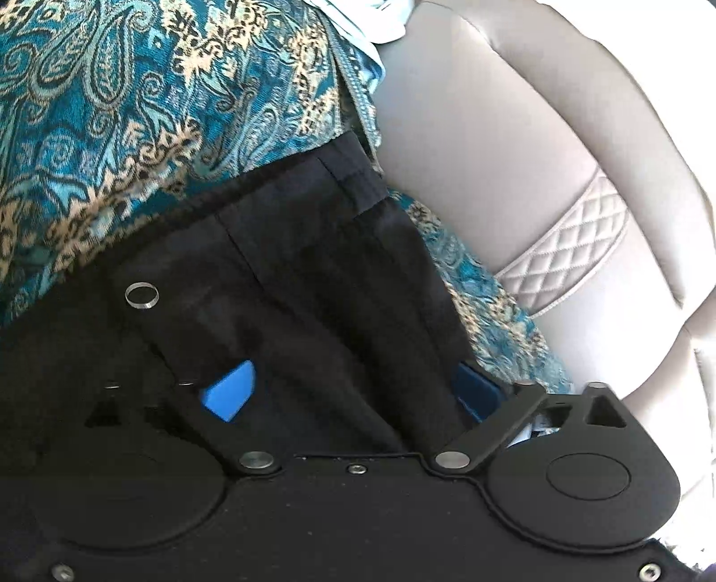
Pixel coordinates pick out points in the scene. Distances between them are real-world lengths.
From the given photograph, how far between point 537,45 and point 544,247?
0.280 meters

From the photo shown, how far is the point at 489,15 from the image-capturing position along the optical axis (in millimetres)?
322

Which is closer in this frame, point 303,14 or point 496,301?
point 303,14

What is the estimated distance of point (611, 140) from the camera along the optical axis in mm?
330

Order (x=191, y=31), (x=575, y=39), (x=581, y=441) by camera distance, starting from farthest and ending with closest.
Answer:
(x=575, y=39)
(x=191, y=31)
(x=581, y=441)

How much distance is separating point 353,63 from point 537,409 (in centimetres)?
36.4

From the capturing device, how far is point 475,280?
392 millimetres

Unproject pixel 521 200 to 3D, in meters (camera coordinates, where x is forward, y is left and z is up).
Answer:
(0.366, -0.202, 0.099)

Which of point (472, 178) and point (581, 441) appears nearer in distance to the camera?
point (581, 441)

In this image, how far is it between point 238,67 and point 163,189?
4.12 inches

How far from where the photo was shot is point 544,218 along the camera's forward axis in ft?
1.191

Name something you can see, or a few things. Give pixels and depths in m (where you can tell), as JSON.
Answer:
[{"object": "metal ring", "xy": [142, 296]}, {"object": "black pants", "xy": [313, 268]}, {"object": "teal paisley cover", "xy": [112, 112], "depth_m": 0.123}]

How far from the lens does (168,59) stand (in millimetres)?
143

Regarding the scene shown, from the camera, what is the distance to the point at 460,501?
4.7 centimetres

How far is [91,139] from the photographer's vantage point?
11.7cm

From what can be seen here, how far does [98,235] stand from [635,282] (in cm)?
59.1

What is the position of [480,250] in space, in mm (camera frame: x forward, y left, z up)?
(403, -157, 39)

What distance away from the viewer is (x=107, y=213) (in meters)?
0.139
